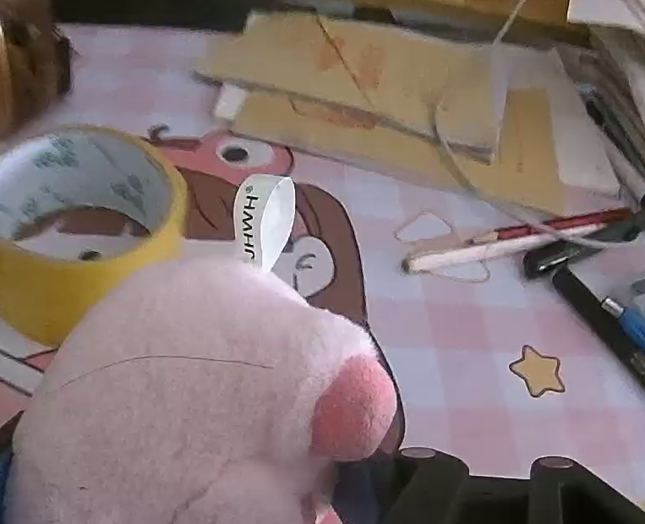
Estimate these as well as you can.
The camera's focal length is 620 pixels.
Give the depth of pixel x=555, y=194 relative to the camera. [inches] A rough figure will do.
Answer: That's 13 inches.
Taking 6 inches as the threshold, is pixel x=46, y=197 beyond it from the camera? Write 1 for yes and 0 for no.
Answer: 1
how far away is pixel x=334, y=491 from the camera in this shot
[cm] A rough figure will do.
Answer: The depth is 10 centimeters.
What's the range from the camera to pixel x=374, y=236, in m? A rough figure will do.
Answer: 0.29 meters, roughly.
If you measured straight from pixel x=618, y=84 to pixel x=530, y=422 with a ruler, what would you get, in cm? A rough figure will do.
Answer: Close to 28 centimeters.
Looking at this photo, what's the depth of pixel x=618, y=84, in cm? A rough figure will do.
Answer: Around 40 centimeters.
